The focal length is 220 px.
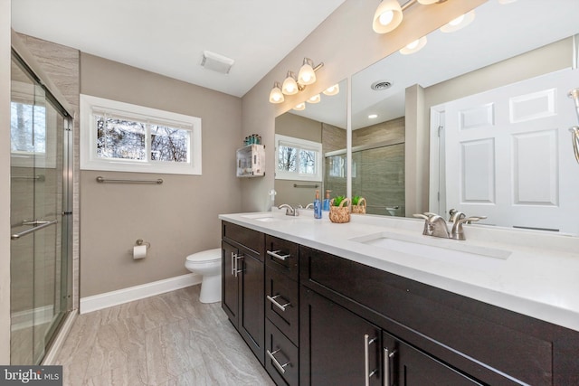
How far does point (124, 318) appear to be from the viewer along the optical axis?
1909 mm

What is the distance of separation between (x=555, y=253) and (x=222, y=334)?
6.24ft

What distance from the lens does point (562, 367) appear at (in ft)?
1.29

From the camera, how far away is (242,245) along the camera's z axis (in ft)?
5.00

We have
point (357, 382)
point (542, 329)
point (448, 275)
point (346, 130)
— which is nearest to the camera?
point (542, 329)

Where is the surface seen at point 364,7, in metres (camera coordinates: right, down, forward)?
(0.48, -1.20, 1.42)

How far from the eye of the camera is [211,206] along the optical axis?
108 inches

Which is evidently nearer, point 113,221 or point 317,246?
point 317,246

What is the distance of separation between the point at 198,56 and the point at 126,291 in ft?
7.96

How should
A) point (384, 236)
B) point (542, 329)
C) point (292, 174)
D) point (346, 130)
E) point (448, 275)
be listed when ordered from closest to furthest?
point (542, 329) < point (448, 275) < point (384, 236) < point (346, 130) < point (292, 174)

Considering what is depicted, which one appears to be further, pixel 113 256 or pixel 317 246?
pixel 113 256

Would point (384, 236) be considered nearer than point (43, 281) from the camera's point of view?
Yes

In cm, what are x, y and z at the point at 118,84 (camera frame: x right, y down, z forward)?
(-171, -109, 221)

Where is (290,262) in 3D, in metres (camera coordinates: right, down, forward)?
(0.01, 0.33, 1.05)

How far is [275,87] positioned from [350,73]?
843 mm

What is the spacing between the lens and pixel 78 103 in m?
2.01

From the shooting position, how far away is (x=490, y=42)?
943mm

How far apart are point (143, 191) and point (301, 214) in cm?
170

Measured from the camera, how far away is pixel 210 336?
1653mm

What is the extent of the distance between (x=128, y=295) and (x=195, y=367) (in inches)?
52.8

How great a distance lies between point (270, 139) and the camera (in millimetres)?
2385

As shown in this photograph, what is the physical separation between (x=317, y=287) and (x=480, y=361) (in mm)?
523

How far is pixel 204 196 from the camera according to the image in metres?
2.69
